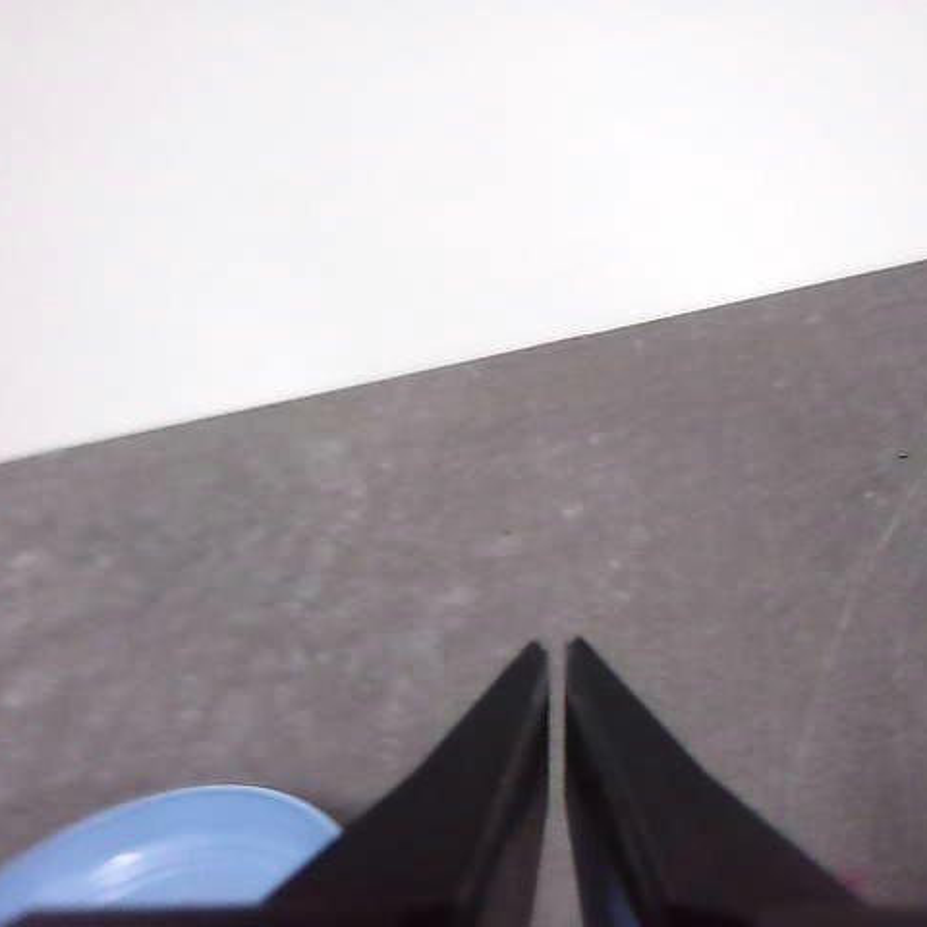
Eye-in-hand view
Operator: What's the left-right separation from the fingertips to the plate at <153, 858>?
A: 158 mm to the right
B: 158 mm to the left
Robot: B
Operator: With 66 mm more along my pointing direction, would I still be short of the plate at <153, 858>?
A: No
B: Yes
Robot: B
